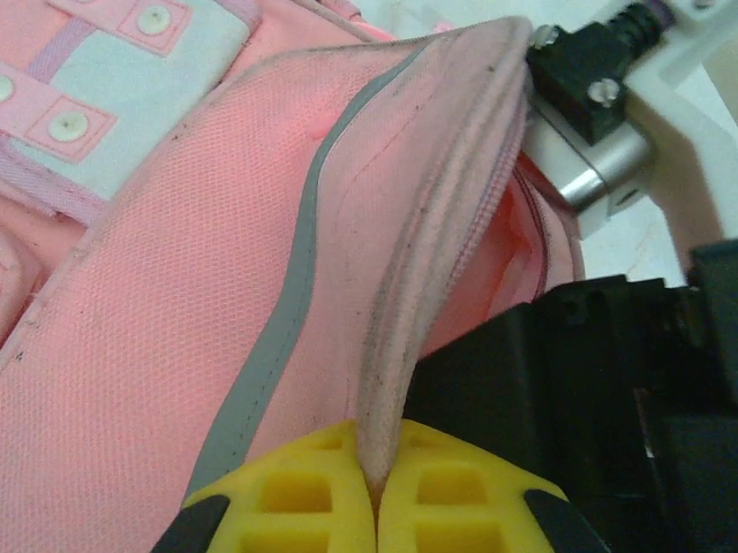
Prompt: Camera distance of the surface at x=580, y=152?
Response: 3.9 inches

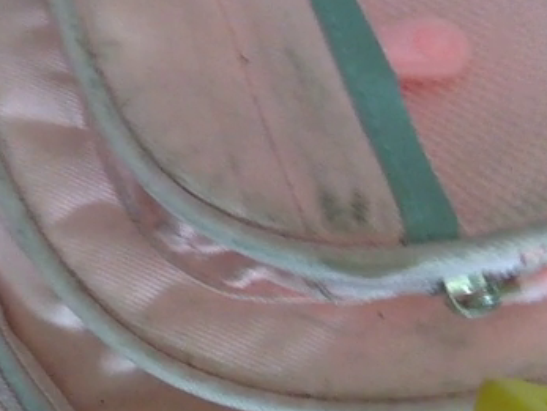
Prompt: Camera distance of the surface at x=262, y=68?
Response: 4.9 inches

